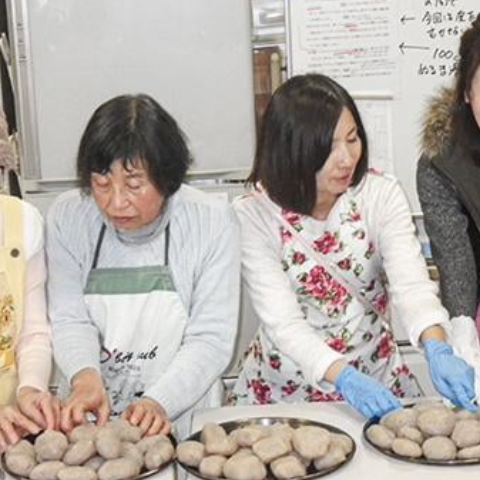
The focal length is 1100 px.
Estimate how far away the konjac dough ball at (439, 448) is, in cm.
150.7
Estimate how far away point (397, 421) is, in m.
1.600
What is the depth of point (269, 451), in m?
1.498
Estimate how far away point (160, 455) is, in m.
1.514
